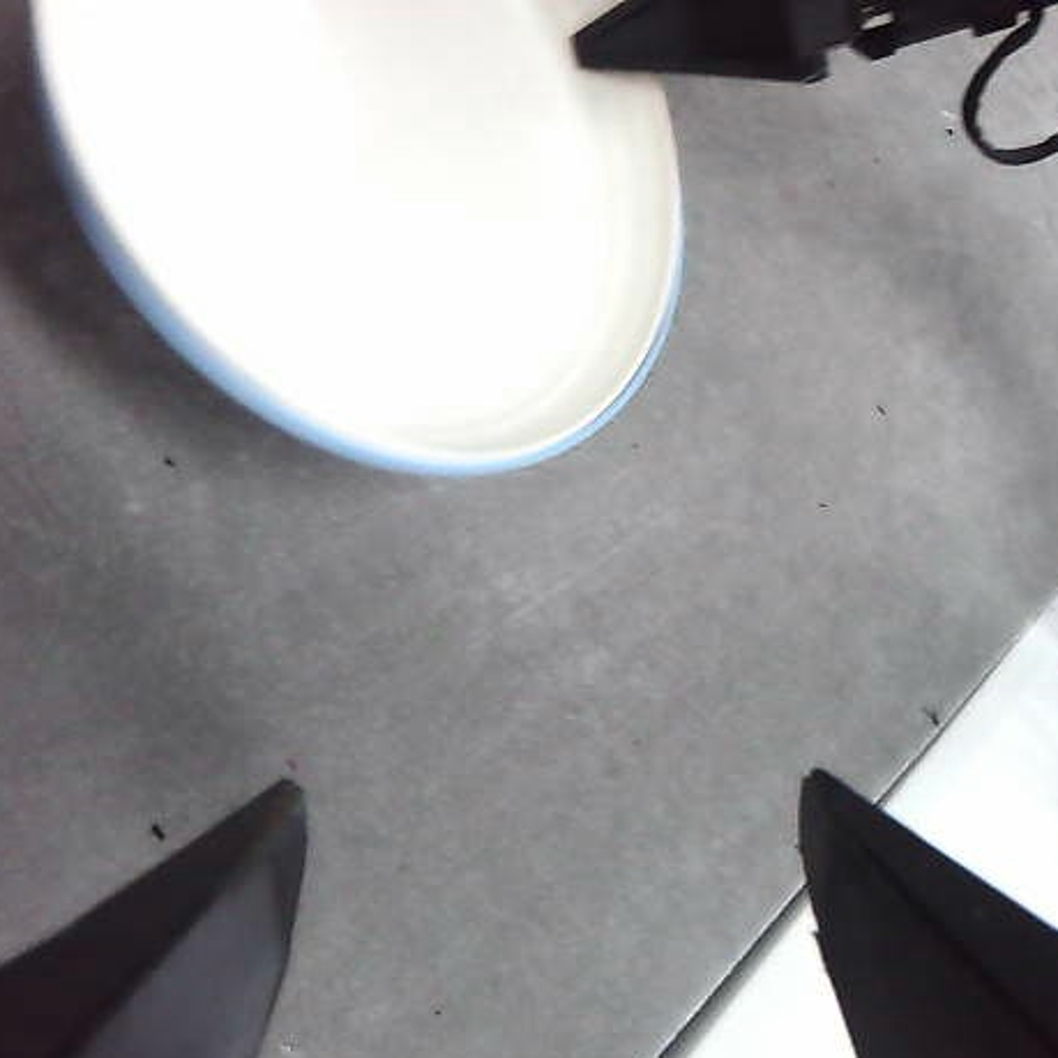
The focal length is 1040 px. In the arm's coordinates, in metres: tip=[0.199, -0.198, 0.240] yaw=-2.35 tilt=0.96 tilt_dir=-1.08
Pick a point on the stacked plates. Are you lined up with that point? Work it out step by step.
Stacked plates: pixel (381, 208)
Where the gripper would land if lowered vertically: (258, 1030)
Offset right in the picture ≈ -0.011 m (measured parallel to the ground, though from here the point appears right of the landing spot)
Offset up in the picture ≈ 0.223 m
Picture right, in the arm's axes = (cos(yaw), sin(yaw)) = (cos(-2.35), sin(-2.35)) = (-0.703, -0.711)
Picture up, in the arm's axes = (-sin(yaw), cos(yaw)) = (0.711, -0.703)
Move = offset right × picture right + offset up × picture up = -0.011 × (-0.703, -0.711) + 0.223 × (0.711, -0.703) = (0.166, -0.149) m
Goal = tip + move = (0.199, -0.198) + (0.166, -0.149) = (0.365, -0.347) m
Length of the move = √(0.166² + (-0.149)²) = 0.223 m
Lined up (within 0.02 m)? 0.223 ≥ 0.02, so no
